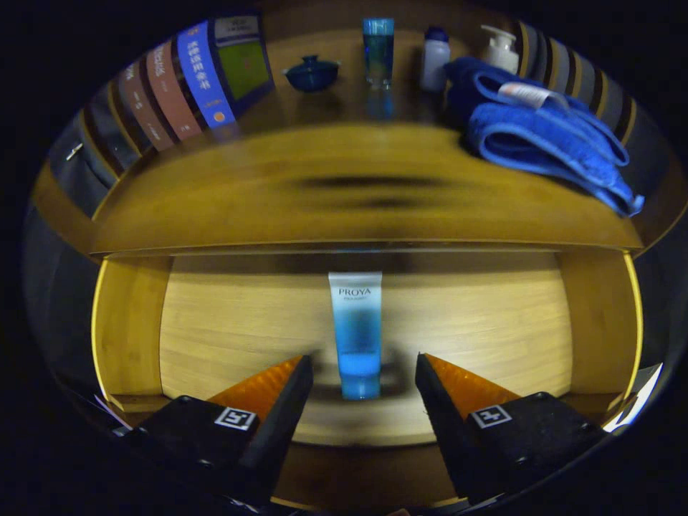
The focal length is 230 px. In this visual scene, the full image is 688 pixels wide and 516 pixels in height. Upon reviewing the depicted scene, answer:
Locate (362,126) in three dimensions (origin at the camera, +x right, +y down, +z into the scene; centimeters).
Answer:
(1.1, -11.2, 14.7)

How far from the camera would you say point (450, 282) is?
18.5cm

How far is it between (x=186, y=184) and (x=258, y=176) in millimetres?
63

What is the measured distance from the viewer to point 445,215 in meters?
0.094

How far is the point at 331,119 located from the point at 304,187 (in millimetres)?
103

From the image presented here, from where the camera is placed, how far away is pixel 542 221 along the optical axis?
0.292ft

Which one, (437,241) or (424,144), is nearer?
(437,241)

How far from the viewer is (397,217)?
95mm

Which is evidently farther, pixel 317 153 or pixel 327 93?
pixel 327 93

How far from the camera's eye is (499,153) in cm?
11.1

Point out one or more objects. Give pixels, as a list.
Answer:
- small white bottle (435, 59)
- blue lidded bowl (312, 73)
- folded blue towel (546, 136)
- pump bottle (500, 49)
- drawer (130, 322)
- blue tube (359, 330)

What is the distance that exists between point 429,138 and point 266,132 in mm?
126

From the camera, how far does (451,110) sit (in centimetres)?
17.1

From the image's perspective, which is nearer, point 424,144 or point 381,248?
point 381,248

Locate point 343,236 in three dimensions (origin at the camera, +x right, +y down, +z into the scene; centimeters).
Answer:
(0.0, -1.0, 9.2)

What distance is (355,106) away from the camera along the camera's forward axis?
17.8 centimetres

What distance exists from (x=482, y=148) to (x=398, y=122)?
2.80 inches

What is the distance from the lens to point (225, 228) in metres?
0.100
